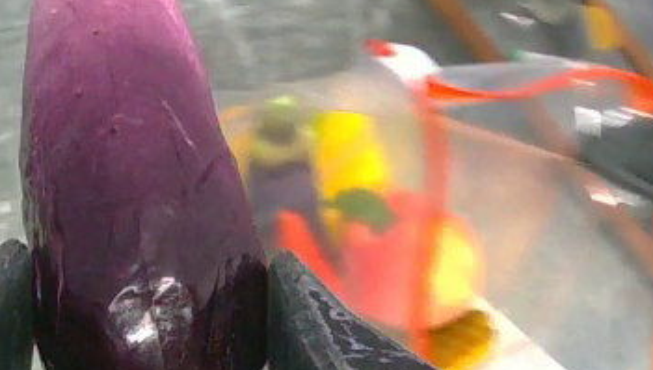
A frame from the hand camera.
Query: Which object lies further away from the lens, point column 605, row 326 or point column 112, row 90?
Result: point column 605, row 326
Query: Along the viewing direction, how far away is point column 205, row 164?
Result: approx. 5.5 inches
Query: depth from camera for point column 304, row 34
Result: approx. 23.8 inches
